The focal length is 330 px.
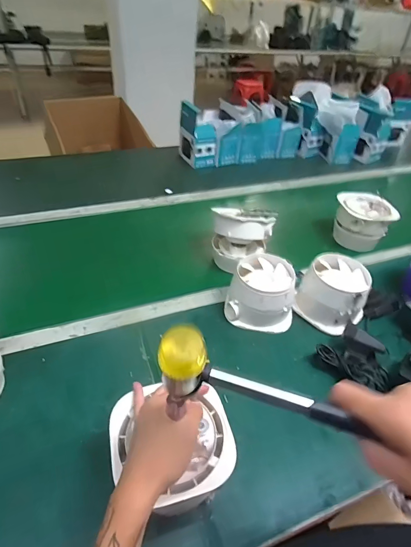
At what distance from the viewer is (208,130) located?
1102 millimetres

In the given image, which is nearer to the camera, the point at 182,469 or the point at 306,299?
the point at 182,469

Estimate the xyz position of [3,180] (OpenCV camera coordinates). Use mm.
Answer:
(-607, -279, 1002)

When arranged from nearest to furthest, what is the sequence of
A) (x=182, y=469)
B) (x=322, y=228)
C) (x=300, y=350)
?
1. (x=182, y=469)
2. (x=300, y=350)
3. (x=322, y=228)

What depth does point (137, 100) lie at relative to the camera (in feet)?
7.441

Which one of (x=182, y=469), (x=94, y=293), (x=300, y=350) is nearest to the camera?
(x=182, y=469)

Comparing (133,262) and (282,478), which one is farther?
(133,262)

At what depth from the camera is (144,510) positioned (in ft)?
0.999

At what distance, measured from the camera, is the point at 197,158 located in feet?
3.746

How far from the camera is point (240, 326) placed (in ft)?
2.154

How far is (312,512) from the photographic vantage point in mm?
431

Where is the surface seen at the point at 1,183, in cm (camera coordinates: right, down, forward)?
(-60.7, -26.8, 99.2)

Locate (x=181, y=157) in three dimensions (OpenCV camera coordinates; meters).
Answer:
(-0.087, -0.415, 1.191)

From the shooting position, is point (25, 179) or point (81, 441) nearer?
point (81, 441)

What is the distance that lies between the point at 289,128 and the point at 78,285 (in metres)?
0.946

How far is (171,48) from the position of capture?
2086 mm

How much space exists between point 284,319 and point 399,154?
46.57 inches

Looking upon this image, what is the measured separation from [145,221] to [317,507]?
27.40 inches

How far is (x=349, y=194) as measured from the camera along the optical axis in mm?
890

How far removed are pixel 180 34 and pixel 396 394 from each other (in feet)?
7.870

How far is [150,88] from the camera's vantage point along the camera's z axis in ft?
7.283

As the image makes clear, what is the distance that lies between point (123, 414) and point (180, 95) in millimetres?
2306

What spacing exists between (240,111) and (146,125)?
57.30 inches
